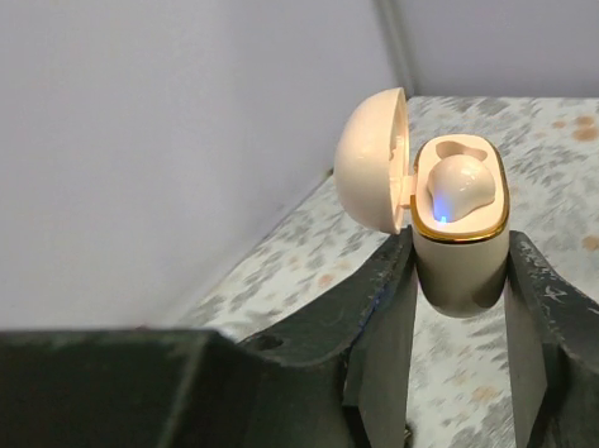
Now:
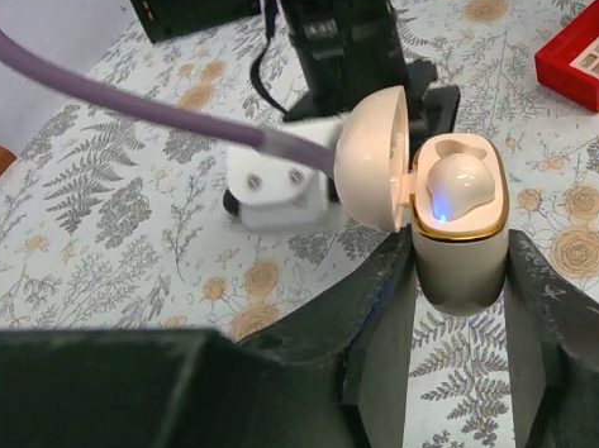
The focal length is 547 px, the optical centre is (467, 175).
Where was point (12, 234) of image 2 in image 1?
hidden
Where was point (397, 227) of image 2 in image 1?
moved
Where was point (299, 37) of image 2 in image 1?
moved
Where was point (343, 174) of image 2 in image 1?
moved
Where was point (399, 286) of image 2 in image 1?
on the gripper
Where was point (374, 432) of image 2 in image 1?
on the gripper
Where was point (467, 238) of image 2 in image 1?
moved
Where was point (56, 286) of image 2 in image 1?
out of view
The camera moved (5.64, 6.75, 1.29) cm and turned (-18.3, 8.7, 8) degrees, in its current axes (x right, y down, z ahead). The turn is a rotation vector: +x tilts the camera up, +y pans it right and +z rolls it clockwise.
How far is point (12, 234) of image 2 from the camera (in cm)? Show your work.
In image 1: hidden, so can't triangulate
Depth by eye ≈ 50.0 cm
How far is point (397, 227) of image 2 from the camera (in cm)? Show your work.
In image 1: it moved, so can't triangulate
Depth by eye ≈ 11.6 cm
